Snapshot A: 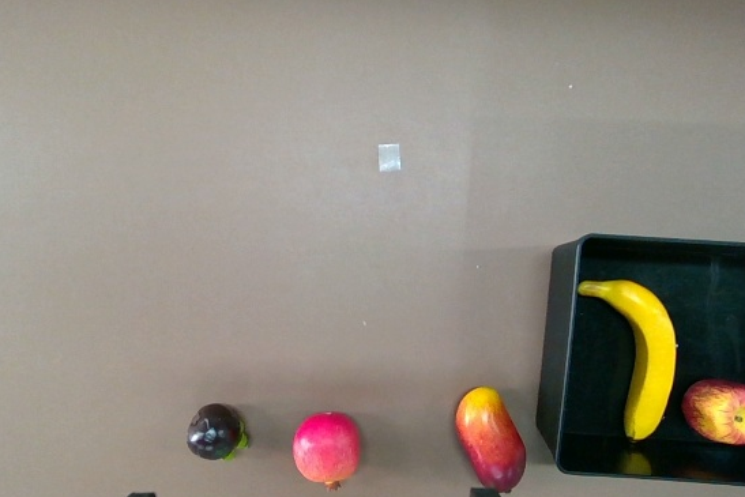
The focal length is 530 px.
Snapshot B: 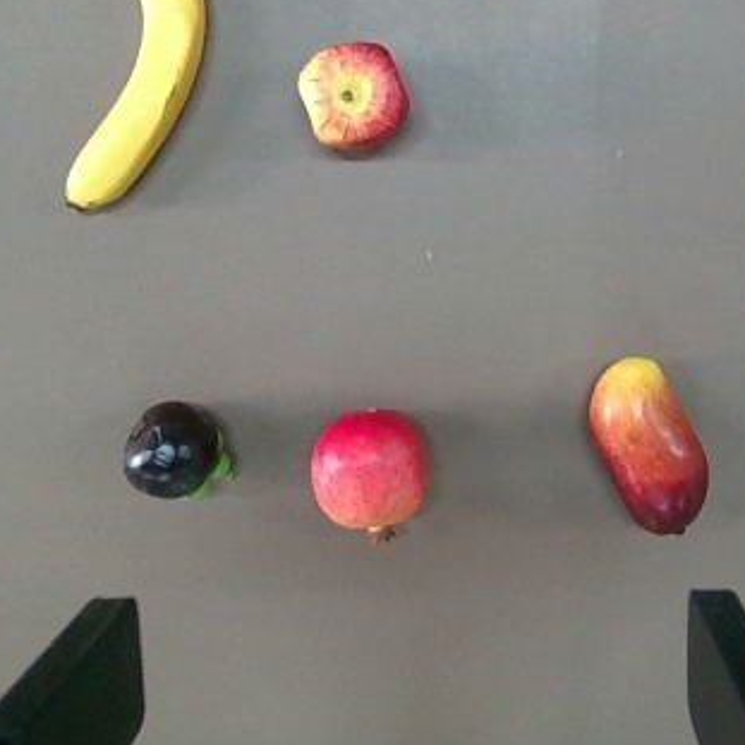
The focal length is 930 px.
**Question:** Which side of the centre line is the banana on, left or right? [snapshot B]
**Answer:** Left.

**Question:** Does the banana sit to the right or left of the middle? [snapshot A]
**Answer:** Right.

